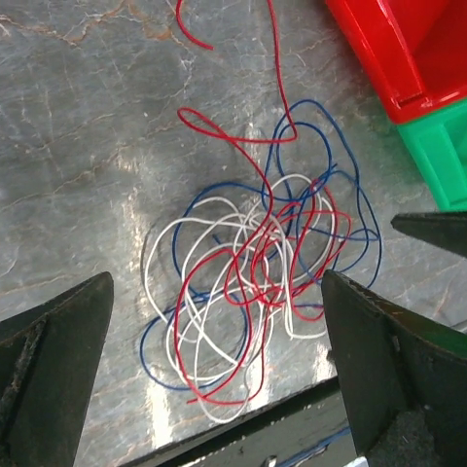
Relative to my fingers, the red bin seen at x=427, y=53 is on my right.
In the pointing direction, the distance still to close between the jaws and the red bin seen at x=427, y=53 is 8 inches.
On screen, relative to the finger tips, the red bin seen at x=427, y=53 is higher.
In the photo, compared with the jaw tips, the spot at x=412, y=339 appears lower.
